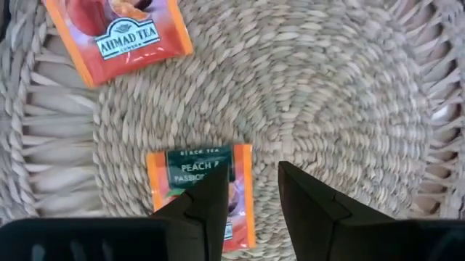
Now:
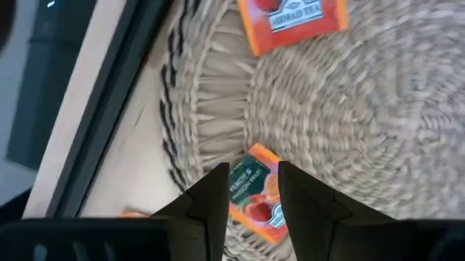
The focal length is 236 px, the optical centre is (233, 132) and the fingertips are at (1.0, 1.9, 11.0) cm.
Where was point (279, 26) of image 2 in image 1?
[110, 52]
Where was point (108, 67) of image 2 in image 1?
out of view
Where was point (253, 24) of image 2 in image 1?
[79, 50]
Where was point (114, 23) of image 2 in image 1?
out of view
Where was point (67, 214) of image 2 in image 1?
out of view
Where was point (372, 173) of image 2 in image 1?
[259, 207]
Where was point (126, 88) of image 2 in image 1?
out of view
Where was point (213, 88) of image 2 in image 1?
[43, 130]
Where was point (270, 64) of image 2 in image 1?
[114, 96]
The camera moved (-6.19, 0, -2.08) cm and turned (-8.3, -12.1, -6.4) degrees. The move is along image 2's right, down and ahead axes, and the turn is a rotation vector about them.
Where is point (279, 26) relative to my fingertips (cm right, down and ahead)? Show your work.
In image 1: (110, 52)
Lens distortion: small
Without the rotation = (110, 52) rotated by (8.3, 12.1, 6.4) degrees = (173, 9)
Shift in x = 173 − 279 = -106 px
Pixels from centre = 173 − 233 = -60 px
Depth = (focal length × move right − pixels from centre × move ahead) ÷ shift = (236 × (-6.19) − (-60) × (-2.08)) ÷ (-106) = (-1460.84 − 124.8) ÷ (-106) = -1585.64 ÷ (-106) = 15.0 cm
Right of the camera = (x − centre x) × depth ÷ focal length = (279 − 233) × 15.0 ÷ 236 = 2.9 cm
Down from the camera = (y − centre y) × depth ÷ focal length = (26 − 132) × 15.0 ÷ 236 = -6.7 cm
From the fingertips = (right, down, depth) − fingertips = (2.9, -6.7, 15.0) − (1.0, 1.9, 11.0) = (1.9, -8.6, 4.0) cm
Between the fingers? no
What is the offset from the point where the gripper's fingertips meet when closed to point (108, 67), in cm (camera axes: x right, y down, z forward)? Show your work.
In image 1: out of view, so can't triangulate
Estimated depth ≈ 16.4 cm
Right of the camera = (x − centre x) × depth ÷ focal length = (108 − 233) × 16.4 ÷ 236 = -8.7 cm
Down from the camera = (y − centre y) × depth ÷ focal length = (67 − 132) × 16.4 ÷ 236 = -4.5 cm
From the fingertips = (right, down, depth) − fingertips = (-8.7, -4.5, 16.4) − (1.0, 1.9, 11.0) = (-9.7, -6.4, 5.4) cm
Between the fingers? no
